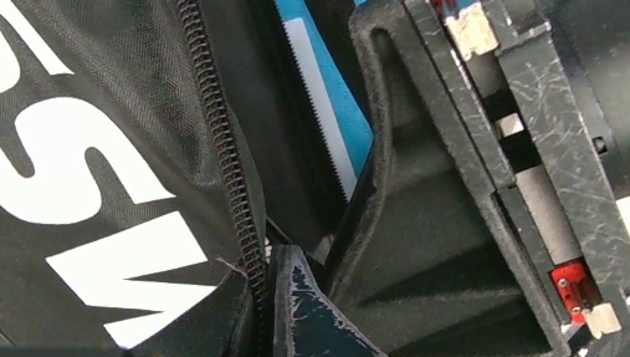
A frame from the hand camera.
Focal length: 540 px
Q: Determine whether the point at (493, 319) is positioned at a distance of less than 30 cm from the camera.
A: yep
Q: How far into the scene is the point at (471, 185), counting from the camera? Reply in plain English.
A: The camera sees the point at (471, 185) at a depth of 11.9 cm.
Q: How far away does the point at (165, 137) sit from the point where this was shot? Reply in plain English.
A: The point at (165, 137) is at a depth of 20.1 cm.
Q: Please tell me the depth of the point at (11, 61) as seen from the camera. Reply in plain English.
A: The distance from the camera to the point at (11, 61) comes out to 18.0 cm.
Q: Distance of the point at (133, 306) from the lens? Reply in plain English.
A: Relative to the camera, the point at (133, 306) sits at a depth of 20.7 cm.
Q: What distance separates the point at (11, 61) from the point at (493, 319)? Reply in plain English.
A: The distance separating the point at (11, 61) and the point at (493, 319) is roughly 17.3 cm.
